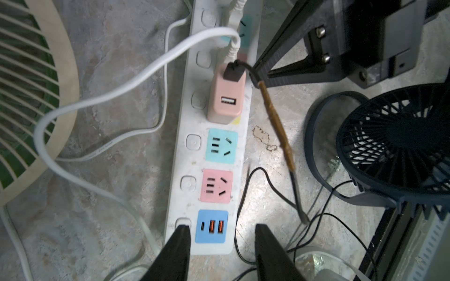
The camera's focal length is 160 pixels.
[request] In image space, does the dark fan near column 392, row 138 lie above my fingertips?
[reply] Yes.
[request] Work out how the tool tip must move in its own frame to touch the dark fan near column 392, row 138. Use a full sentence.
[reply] Seen from the gripper's frame, the fingertips reach the dark fan near column 392, row 138 by moving 18.3 centimetres right, 1.5 centimetres up and 9.0 centimetres forward.
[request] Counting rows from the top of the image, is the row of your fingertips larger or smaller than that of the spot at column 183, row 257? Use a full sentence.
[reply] The row number is smaller for the fingertips.
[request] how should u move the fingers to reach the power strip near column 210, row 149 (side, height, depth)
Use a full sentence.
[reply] In the tool frame, the power strip near column 210, row 149 is offset from the fingertips by 1.3 centimetres left, 0.4 centimetres up and 8.6 centimetres forward.
